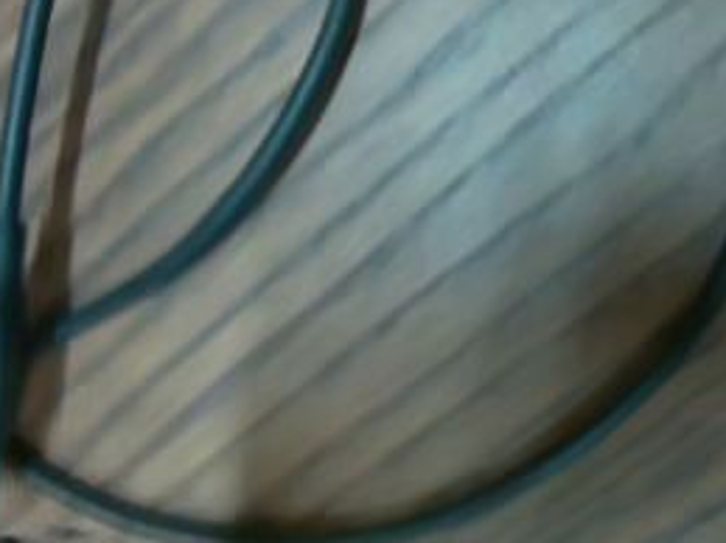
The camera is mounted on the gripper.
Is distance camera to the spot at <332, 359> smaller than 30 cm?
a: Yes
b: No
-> a
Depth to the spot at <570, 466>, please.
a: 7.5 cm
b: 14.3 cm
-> b
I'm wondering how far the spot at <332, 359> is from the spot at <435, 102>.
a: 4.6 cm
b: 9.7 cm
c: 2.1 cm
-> a
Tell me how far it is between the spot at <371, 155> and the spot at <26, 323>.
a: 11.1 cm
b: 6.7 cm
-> b
